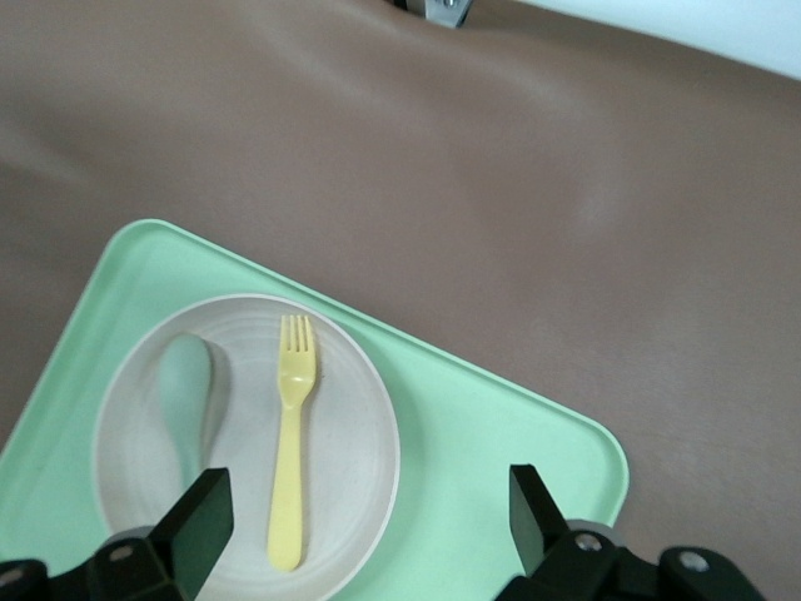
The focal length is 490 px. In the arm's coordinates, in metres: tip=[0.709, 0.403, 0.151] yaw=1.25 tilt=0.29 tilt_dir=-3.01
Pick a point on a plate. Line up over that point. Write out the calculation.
Plate: at (352, 453)
Going straight down, the gripper lands at: (415, 428)
Gap right in the picture ≈ -0.041 m
Gap up in the picture ≈ -0.016 m
Picture right, in the arm's axes = (cos(yaw), sin(yaw)) = (cos(1.25), sin(1.25)) = (0.315, 0.949)
Picture up, in the arm's axes = (-sin(yaw), cos(yaw)) = (-0.949, 0.315)
Move = gap right × picture right + gap up × picture up = -0.041 × (0.315, 0.949) + (-0.016) × (-0.949, 0.315) = (0.002, -0.044) m
New position = tip + move = (0.709, 0.403) + (0.002, -0.044) = (0.711, 0.359) m
Length of the move = √(0.002² + (-0.044)²) = 0.044 m
Lined up to begin with (within 0.02 m)? 0.044 ≥ 0.02, so no
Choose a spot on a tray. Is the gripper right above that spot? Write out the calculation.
Tray: at (468, 422)
Going straight down, the gripper lands at: (415, 428)
Gap right in the picture ≈ 0.034 m
Gap up in the picture ≈ 0.004 m
Picture right, in the arm's axes = (cos(yaw), sin(yaw)) = (cos(1.25), sin(1.25)) = (0.315, 0.949)
Picture up, in the arm's axes = (-sin(yaw), cos(yaw)) = (-0.949, 0.315)
Move = gap right × picture right + gap up × picture up = 0.034 × (0.315, 0.949) + 0.004 × (-0.949, 0.315) = (0.007, 0.034) m
New position = tip + move = (0.709, 0.403) + (0.007, 0.034) = (0.716, 0.437) m
Length of the move = √(0.007² + 0.034²) = 0.035 m
Lined up (within 0.02 m)? 0.035 ≥ 0.02, so no
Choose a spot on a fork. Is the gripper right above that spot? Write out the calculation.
Fork: at (295, 353)
Going straight down, the gripper lands at: (415, 428)
Gap right in the picture ≈ -0.077 m
Gap up in the picture ≈ 0.049 m
Picture right, in the arm's axes = (cos(yaw), sin(yaw)) = (cos(1.25), sin(1.25)) = (0.315, 0.949)
Picture up, in the arm's axes = (-sin(yaw), cos(yaw)) = (-0.949, 0.315)
Move = gap right × picture right + gap up × picture up = -0.077 × (0.315, 0.949) + 0.049 × (-0.949, 0.315) = (-0.071, -0.058) m
New position = tip + move = (0.709, 0.403) + (-0.071, -0.058) = (0.638, 0.345) m
Length of the move = √((-0.071)² + (-0.058)²) = 0.092 m
Lined up (within 0.02 m)? 0.092 ≥ 0.02, so no
